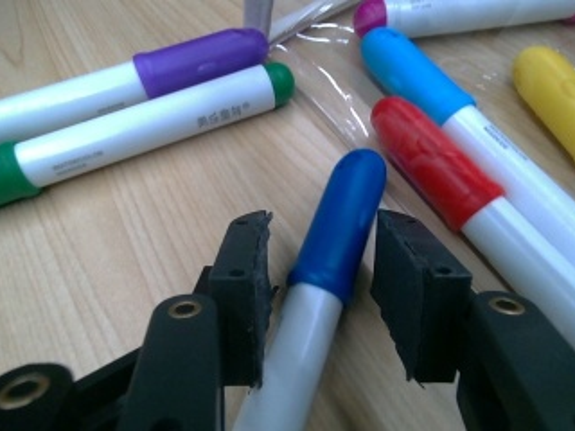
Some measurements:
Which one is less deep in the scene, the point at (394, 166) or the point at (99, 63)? The point at (394, 166)
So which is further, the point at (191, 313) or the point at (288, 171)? The point at (288, 171)
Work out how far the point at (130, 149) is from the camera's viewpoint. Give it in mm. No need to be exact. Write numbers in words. One hundred twenty-two millimetres
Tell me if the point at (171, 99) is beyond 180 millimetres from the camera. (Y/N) N
